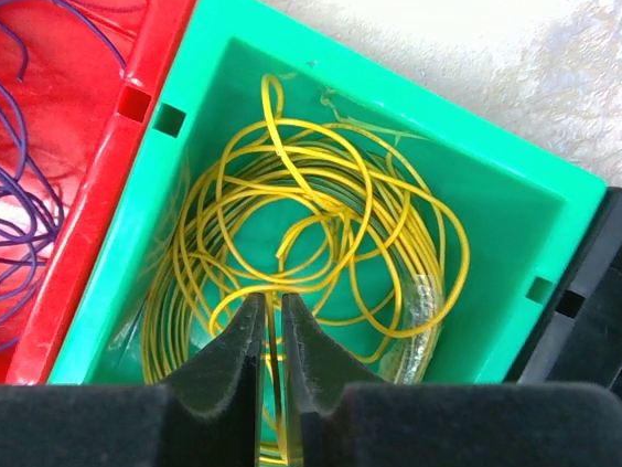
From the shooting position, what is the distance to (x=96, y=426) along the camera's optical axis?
3.5 centimetres

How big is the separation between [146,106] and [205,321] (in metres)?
0.107

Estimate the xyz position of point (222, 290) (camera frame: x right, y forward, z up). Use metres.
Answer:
(-0.036, 0.192, -0.023)

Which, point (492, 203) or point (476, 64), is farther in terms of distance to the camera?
point (476, 64)

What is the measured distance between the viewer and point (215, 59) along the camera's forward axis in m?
0.116

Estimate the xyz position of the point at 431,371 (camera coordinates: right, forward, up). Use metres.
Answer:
(0.038, 0.155, -0.044)

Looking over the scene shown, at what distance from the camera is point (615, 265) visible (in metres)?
0.225

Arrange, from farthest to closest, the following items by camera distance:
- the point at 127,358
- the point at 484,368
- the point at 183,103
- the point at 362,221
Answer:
the point at 127,358 → the point at 362,221 → the point at 484,368 → the point at 183,103

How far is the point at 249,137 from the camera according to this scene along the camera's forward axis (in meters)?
0.163

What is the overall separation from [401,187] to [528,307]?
5.2 centimetres

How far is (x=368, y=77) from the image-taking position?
12.3cm

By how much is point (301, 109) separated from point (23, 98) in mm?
117

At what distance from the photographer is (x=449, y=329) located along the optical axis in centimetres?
15.5

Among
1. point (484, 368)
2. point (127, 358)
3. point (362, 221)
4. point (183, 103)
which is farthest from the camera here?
point (127, 358)

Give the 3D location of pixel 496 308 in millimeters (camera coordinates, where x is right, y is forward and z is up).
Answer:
(54, 143, -22)

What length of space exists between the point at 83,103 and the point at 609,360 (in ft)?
0.863

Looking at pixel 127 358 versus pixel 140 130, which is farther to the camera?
pixel 127 358

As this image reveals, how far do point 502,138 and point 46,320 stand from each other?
0.130 metres

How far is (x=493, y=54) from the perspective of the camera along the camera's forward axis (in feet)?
0.684

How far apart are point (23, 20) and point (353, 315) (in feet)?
0.580

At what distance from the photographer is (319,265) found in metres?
0.205

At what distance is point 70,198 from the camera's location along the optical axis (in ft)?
0.615

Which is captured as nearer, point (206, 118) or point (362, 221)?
point (206, 118)
